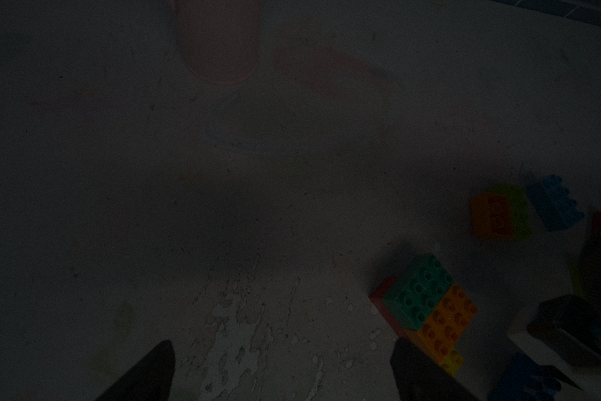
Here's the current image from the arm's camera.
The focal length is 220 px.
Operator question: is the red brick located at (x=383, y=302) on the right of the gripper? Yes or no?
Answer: yes
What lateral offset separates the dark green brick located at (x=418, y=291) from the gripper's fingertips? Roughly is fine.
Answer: 5 in to the right to line up with the dark green brick located at (x=418, y=291).
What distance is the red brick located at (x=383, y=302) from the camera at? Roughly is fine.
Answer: I'd estimate 8 in.
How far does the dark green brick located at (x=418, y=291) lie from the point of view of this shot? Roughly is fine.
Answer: Roughly 8 in.
